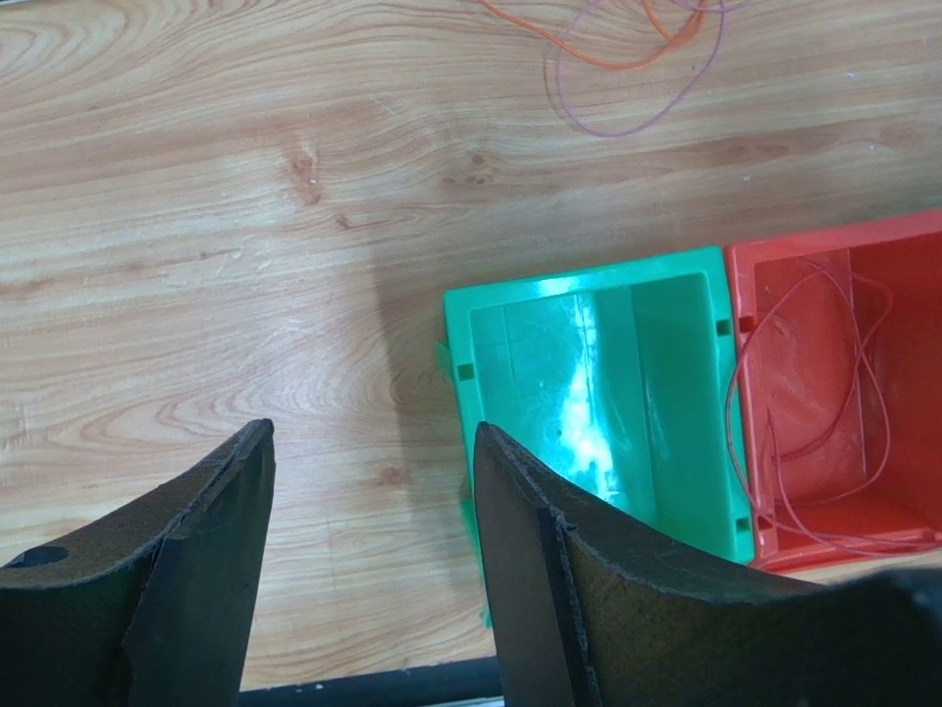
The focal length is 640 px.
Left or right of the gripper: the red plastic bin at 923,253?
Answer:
right
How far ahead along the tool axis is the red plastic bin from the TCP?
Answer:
151 mm
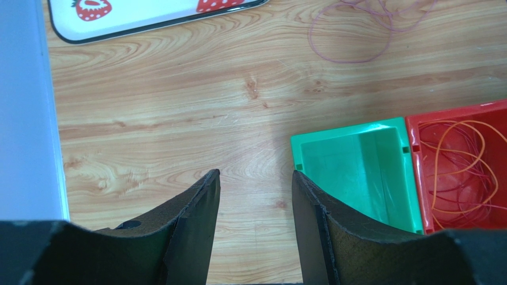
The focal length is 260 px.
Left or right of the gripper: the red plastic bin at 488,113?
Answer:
right
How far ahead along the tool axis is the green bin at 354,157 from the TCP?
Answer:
130 mm
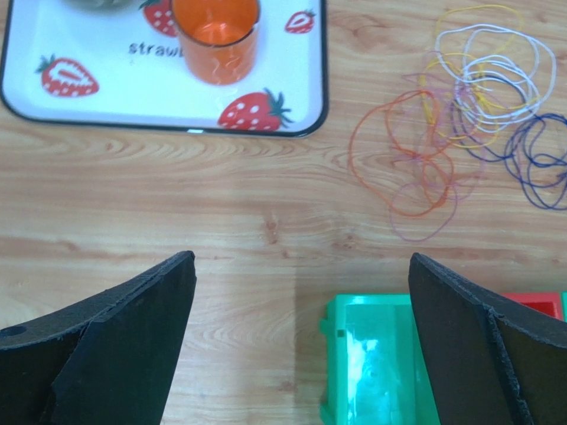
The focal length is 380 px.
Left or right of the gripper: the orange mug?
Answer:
left
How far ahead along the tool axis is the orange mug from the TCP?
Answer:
365 mm
